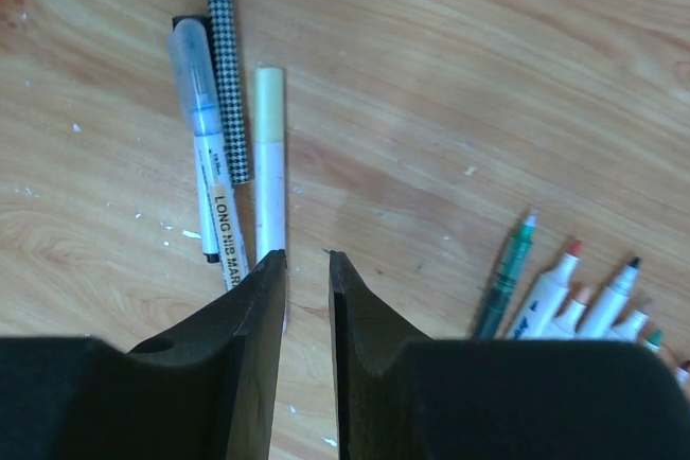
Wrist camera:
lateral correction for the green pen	Right
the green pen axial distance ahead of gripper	0.031 meters
